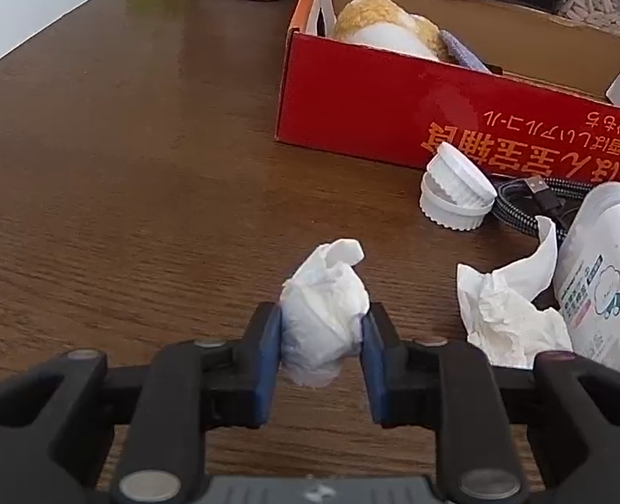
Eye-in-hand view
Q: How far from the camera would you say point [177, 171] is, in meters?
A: Roughly 0.306 meters from the viewpoint.
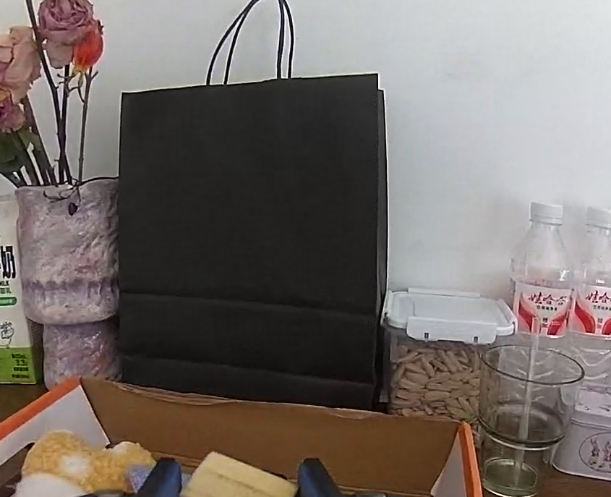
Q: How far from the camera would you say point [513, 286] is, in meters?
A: Roughly 0.492 meters from the viewpoint.
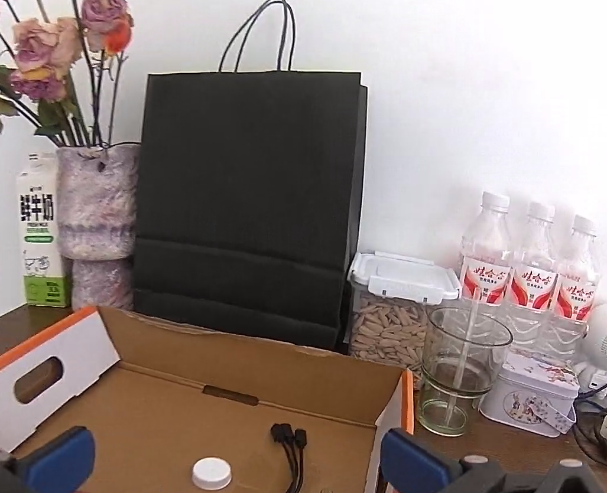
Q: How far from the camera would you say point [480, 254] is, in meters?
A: Roughly 0.472 meters from the viewpoint.
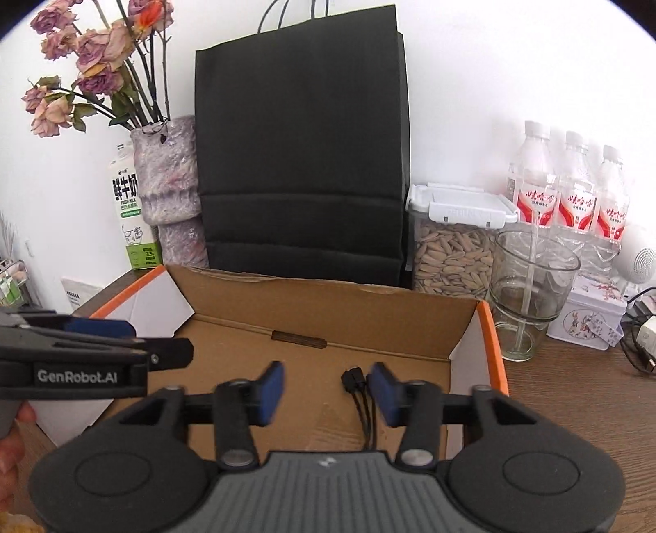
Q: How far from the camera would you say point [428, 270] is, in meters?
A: Roughly 0.313 meters from the viewpoint.
